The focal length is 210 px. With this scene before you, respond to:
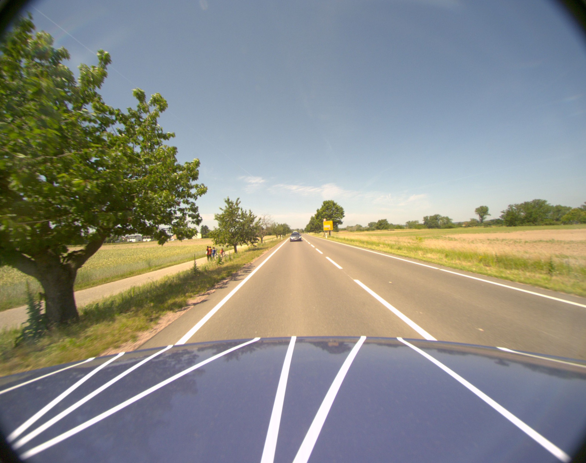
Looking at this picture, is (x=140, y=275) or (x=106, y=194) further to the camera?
(x=140, y=275)

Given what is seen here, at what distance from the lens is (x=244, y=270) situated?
30.9 ft

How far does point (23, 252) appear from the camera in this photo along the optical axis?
3512mm

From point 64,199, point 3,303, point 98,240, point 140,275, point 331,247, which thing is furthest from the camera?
point 331,247

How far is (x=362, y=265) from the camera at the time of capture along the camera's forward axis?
958 centimetres

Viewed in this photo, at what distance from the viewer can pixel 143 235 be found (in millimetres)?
6001

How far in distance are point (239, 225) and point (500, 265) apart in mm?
16739

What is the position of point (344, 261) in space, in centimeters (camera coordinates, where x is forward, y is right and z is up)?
(1121, 276, -148)

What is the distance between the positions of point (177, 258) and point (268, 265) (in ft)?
51.6

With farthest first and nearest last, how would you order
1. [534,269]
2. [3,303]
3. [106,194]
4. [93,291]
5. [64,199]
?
[93,291]
[3,303]
[534,269]
[106,194]
[64,199]

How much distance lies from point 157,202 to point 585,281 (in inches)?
471

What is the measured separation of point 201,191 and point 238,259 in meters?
8.56

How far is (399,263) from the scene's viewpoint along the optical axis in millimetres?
9776

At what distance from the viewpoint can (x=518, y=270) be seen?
740cm

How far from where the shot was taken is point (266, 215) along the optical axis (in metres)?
36.1

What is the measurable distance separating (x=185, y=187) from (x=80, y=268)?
3.36 meters

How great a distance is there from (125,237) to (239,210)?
50.8 feet

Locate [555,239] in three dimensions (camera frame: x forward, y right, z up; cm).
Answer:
(2547, 3237, -65)

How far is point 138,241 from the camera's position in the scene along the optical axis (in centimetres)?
581

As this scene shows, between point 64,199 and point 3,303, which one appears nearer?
point 64,199

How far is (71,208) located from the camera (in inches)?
146

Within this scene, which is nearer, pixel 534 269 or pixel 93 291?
pixel 534 269

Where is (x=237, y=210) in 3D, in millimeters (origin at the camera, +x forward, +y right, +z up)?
(19026, -5213, 2191)
